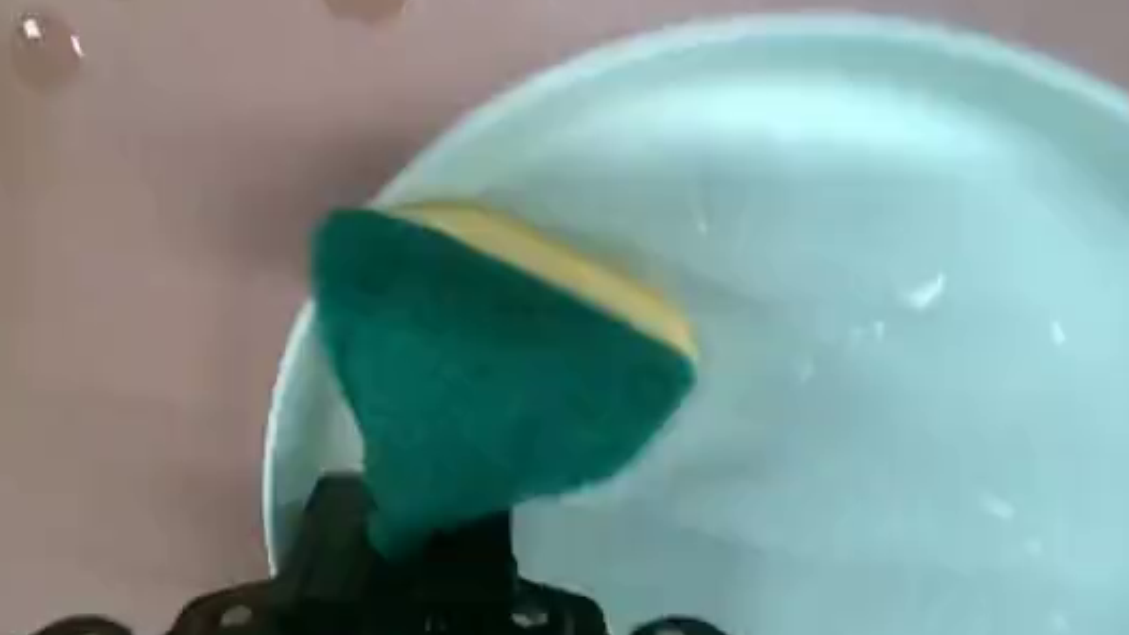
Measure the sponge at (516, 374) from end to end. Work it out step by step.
Physical span: about 5.1 cm
Edge pixels: (474, 204), (546, 493)
Apparent span = sqrt((546 - 474)^2 + (493 - 204)^2) = 298 px
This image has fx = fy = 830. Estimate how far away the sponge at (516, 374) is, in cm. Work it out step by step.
Depth = focal length * physical span / apparent span = 830 * 5.1 / 298 = 14.2 cm
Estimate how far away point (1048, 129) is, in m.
0.128
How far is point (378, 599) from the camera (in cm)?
11.4
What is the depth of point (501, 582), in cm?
11.3
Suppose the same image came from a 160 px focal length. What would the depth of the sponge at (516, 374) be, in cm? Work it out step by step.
Depth = focal length * physical span / apparent span = 160 * 5.1 / 298 = 2.7 cm
